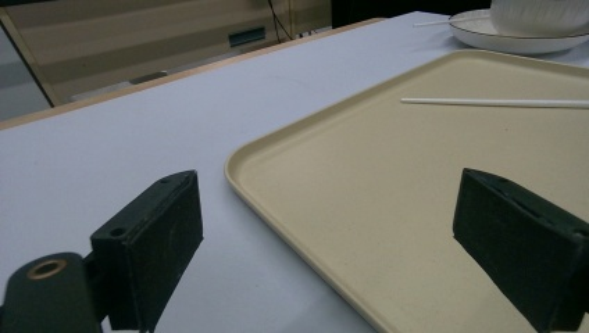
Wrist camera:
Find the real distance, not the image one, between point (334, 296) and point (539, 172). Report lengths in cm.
17.3 cm
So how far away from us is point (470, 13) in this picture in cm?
49.0 cm
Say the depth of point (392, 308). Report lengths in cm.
14.2 cm
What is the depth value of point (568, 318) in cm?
6.4 cm
